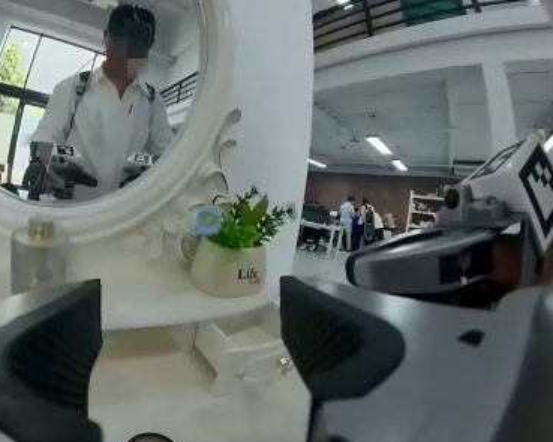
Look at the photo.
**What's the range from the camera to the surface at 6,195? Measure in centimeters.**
About 15.4 cm.

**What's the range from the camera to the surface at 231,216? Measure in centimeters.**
About 37.5 cm.

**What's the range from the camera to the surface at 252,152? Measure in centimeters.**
About 52.6 cm.

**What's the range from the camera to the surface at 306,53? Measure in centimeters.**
About 66.8 cm.

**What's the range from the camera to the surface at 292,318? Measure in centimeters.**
About 9.5 cm.

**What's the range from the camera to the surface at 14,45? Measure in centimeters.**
About 10.8 cm.

